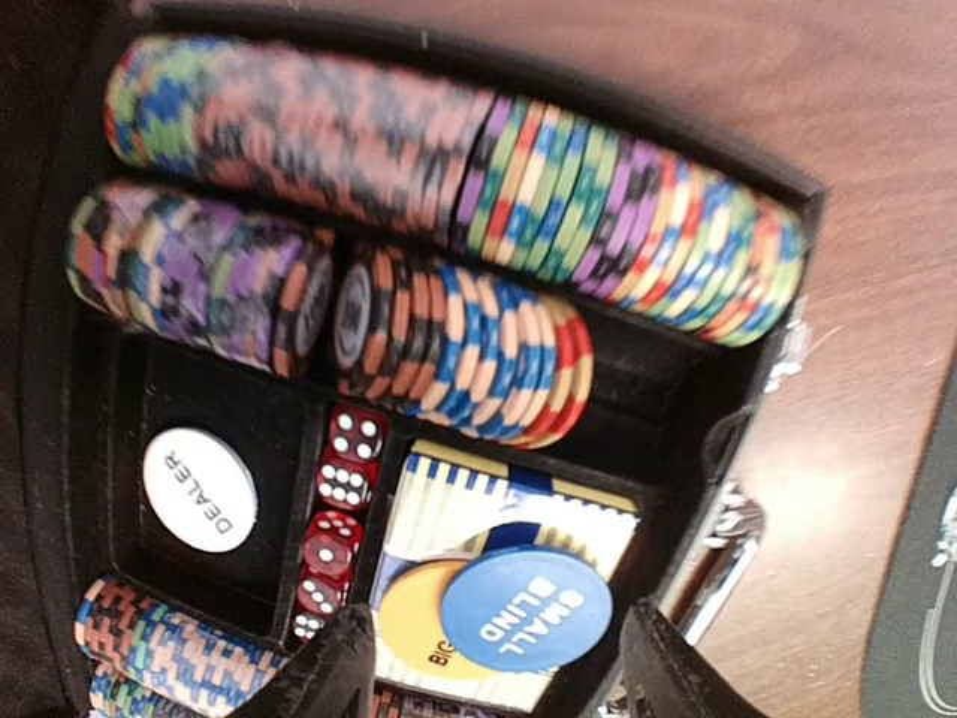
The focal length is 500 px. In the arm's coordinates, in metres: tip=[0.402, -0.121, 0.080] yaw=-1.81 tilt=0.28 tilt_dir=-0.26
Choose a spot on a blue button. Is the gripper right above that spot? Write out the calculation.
Blue button: pixel (527, 606)
Where the gripper would land: (498, 551)
Offset right in the image ≈ 0.008 m
Offset up in the image ≈ -0.019 m
Image right, in the arm's axes = (cos(yaw), sin(yaw)) = (cos(-1.81), sin(-1.81)) = (-0.237, -0.972)
Image up, in the arm's axes = (-sin(yaw), cos(yaw)) = (0.972, -0.237)
Move = offset right · image right + offset up · image up = 0.008 · (-0.237, -0.972) + (-0.019) · (0.972, -0.237) = (-0.020, -0.003) m
New position = tip + move = (0.402, -0.121) + (-0.020, -0.003) = (0.382, -0.124) m
Length of the move = √((-0.020)² + (-0.003)²) = 0.02022 m
Lined up (within 0.02 m)? 0.02022 ≥ 0.02, so no
